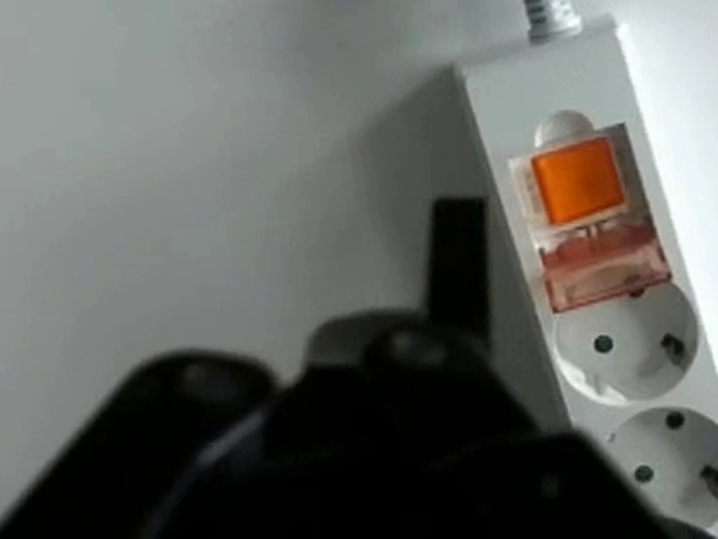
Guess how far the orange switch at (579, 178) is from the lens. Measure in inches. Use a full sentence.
The orange switch at (579, 178) is at a depth of 14 inches.
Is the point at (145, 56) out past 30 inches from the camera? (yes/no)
no
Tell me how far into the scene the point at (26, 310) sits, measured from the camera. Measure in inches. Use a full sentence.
In camera coordinates, the point at (26, 310) has a depth of 17 inches.
